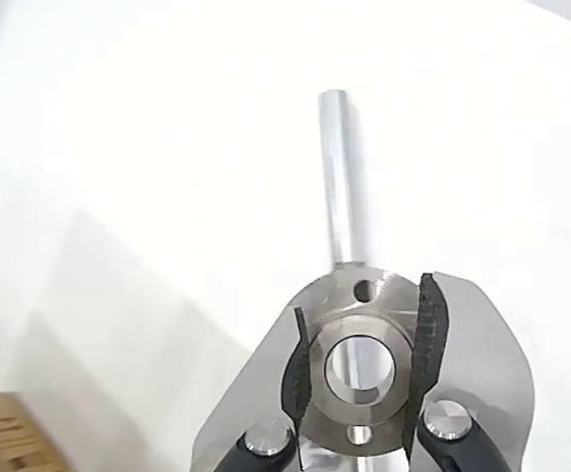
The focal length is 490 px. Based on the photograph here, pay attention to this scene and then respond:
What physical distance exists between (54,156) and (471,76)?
30.8 cm

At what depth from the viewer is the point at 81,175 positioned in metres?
0.381

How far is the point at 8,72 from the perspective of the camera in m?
0.450

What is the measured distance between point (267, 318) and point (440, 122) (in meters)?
0.139

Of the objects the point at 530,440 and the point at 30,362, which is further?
the point at 30,362

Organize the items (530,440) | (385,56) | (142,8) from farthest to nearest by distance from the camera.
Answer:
1. (142,8)
2. (385,56)
3. (530,440)

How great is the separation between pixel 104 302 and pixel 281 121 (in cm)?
17.4

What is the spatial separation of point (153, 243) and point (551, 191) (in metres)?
0.240

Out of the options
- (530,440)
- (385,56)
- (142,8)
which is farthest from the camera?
(142,8)

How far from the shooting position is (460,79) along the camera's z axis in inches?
9.21

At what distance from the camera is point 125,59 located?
37.2 cm

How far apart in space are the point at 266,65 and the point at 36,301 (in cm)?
24.5

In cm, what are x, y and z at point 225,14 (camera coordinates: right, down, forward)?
(-3.7, -13.5, 32.7)

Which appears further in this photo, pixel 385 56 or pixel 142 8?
pixel 142 8

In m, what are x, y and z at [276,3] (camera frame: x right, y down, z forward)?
(-0.006, -0.134, 0.305)

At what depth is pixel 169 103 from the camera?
1.123 ft

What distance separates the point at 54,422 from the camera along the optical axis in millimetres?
367

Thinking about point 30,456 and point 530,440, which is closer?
point 530,440

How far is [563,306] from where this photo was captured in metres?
0.191

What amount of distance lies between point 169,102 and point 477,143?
0.671ft

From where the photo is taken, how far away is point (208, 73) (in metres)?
0.327

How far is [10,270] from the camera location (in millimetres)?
416

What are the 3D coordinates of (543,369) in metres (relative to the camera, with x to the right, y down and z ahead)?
(0.109, 0.057, 0.191)
